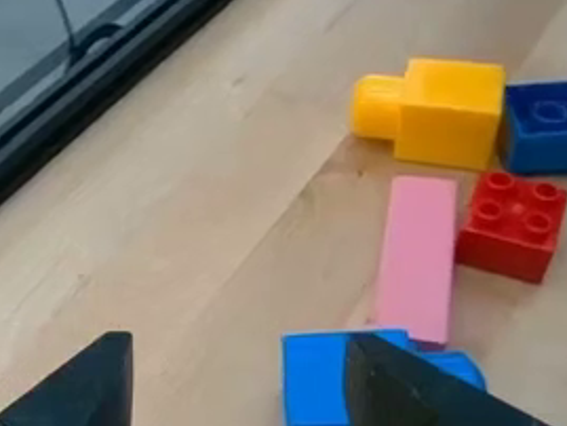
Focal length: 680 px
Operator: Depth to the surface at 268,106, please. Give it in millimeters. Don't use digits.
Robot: Three hundred thirty-five millimetres.
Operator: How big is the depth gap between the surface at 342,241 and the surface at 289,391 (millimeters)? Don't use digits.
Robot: Seventy-eight millimetres.
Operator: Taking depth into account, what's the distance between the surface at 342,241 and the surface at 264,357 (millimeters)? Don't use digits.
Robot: Sixty-one millimetres.
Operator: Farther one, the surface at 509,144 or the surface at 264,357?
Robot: The surface at 509,144.
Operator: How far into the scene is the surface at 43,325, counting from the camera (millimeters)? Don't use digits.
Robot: Two hundred fifty-one millimetres.
